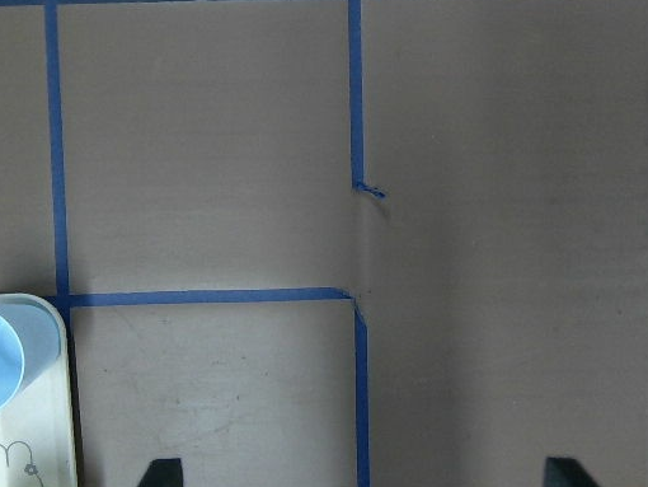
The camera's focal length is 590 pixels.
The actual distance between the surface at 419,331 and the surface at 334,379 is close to 8.0 cm.
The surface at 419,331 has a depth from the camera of 47.6 cm.
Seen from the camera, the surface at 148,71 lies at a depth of 46.8 cm.
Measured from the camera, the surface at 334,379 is 47.6 cm away.
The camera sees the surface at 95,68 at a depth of 46.7 cm.
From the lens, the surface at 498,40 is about 47.1 cm away.
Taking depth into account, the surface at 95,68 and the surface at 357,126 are 21.2 cm apart.
